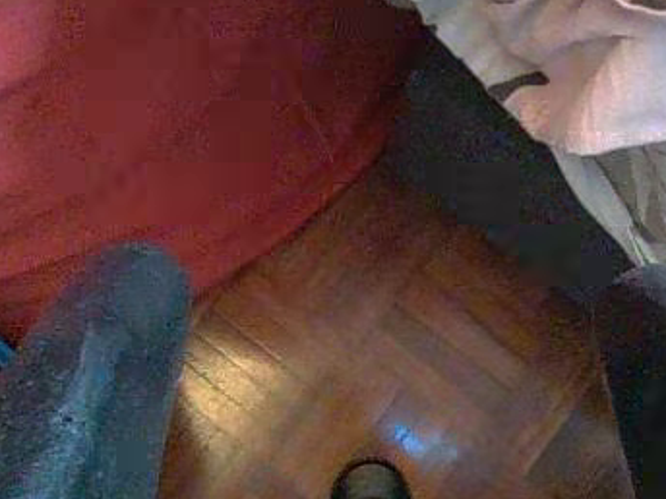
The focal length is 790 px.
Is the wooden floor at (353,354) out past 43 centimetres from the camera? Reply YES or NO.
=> YES.
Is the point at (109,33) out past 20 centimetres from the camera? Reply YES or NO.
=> YES.
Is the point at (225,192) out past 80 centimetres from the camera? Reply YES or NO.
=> NO.
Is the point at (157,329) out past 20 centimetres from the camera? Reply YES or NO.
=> NO.
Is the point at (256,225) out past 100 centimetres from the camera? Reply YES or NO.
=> NO.
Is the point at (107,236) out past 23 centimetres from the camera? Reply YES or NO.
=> YES.
